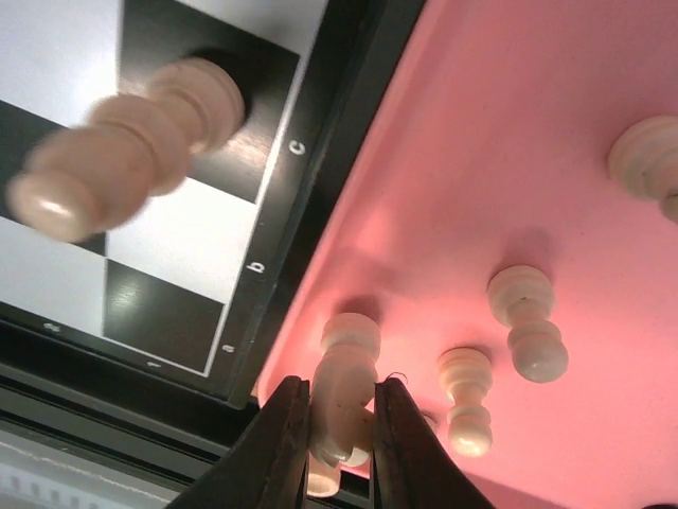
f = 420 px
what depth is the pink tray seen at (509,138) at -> 3.4 inches
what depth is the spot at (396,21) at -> 2.6 inches
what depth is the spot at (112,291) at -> 4.3 inches
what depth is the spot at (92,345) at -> 4.9 inches
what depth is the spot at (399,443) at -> 2.5 inches
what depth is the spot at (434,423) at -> 5.5 inches
